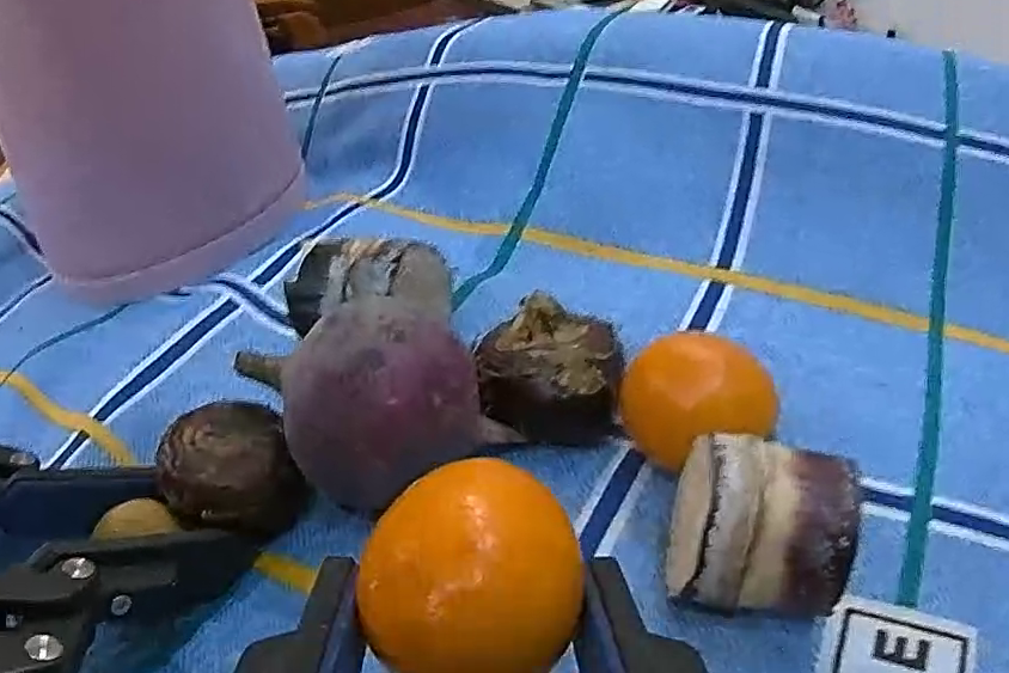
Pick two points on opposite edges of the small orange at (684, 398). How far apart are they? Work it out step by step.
Real size ≈ 3.8 cm
Opposite edges: (622, 422), (764, 368)
Size in pixels = sqrt((764 - 622)^2 + (422 - 368)^2) = 152 px
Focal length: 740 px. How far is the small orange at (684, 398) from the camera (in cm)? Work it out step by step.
Depth = focal length * real size / size in pixels = 740 * 3.8 / 152 = 18.5 cm
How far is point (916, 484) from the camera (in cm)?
16.4
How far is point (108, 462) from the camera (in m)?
0.199
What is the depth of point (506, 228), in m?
0.277
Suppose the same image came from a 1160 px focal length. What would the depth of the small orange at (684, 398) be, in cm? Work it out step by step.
Depth = focal length * real size / size in pixels = 1160 * 3.8 / 152 = 29.0 cm
